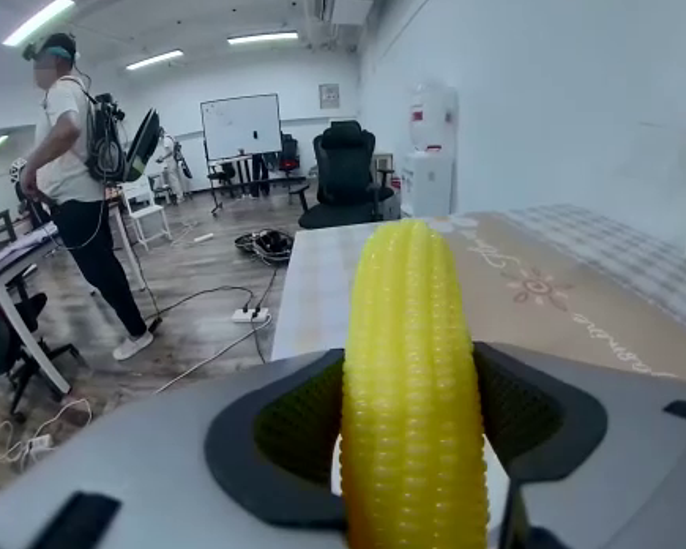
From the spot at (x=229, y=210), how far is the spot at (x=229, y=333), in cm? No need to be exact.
My estimate is 309 cm.
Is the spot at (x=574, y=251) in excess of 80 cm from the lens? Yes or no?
No.
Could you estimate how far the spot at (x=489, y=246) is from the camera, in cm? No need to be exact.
41 cm.
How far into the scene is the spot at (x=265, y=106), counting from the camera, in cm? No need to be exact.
About 324 cm from the camera.
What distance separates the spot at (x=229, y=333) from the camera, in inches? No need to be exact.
Around 61 in.
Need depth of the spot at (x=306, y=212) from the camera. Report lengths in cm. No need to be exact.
Roughly 190 cm from the viewpoint.
